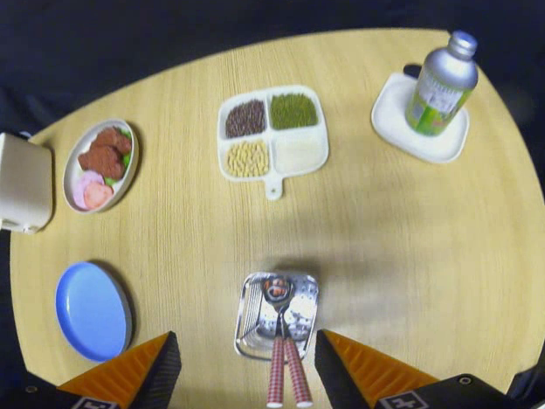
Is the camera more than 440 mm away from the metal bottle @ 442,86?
no
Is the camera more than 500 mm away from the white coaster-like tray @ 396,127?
no
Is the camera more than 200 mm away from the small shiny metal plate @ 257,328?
yes
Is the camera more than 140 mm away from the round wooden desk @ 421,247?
yes
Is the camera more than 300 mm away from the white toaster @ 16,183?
yes
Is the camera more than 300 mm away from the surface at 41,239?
yes
